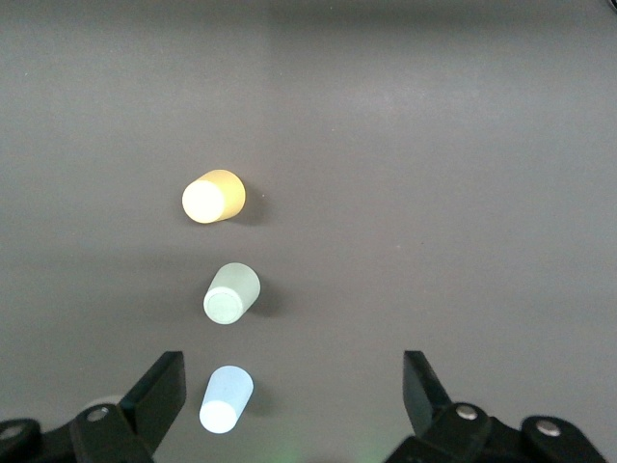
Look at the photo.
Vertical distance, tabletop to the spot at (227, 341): 0.0 cm
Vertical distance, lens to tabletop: 56.3 cm
